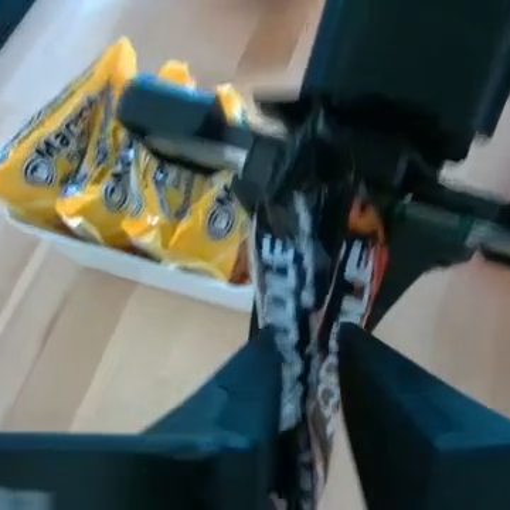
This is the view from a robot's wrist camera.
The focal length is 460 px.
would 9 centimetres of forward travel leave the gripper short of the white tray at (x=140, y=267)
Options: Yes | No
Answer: Yes
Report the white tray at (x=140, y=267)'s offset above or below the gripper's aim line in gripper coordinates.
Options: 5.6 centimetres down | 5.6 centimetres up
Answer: 5.6 centimetres down
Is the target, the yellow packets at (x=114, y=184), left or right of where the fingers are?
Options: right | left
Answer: left
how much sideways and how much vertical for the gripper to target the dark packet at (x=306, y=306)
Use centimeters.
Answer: 0.0 centimetres to the left, then 0.9 centimetres up
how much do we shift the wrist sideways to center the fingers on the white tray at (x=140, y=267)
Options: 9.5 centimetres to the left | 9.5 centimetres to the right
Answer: 9.5 centimetres to the left
